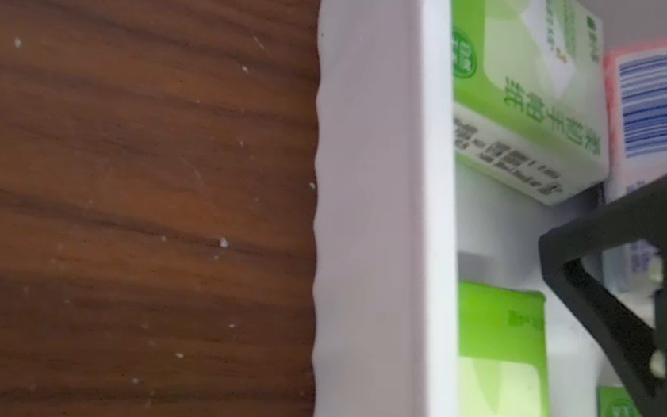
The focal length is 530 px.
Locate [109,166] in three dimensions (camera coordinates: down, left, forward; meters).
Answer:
(-0.007, 0.048, 0.125)

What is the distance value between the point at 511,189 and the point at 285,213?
84mm

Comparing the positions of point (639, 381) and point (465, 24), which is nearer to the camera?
point (639, 381)

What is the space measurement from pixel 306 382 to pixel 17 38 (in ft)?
0.304

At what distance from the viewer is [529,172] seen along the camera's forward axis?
165mm

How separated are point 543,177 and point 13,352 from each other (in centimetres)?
14.6

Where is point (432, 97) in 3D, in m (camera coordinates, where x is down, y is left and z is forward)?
(-0.015, -0.016, 0.087)

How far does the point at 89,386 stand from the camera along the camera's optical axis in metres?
0.109

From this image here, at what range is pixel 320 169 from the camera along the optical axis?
147 mm

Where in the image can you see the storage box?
(381,299)

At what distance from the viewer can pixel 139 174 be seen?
12.7cm

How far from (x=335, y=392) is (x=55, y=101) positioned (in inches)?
3.26

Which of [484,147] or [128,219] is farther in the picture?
[484,147]

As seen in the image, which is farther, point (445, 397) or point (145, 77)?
point (145, 77)

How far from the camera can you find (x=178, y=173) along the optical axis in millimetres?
131

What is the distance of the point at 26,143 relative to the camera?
11.8 centimetres

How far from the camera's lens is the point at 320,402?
12.6cm

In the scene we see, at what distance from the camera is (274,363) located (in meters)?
0.128
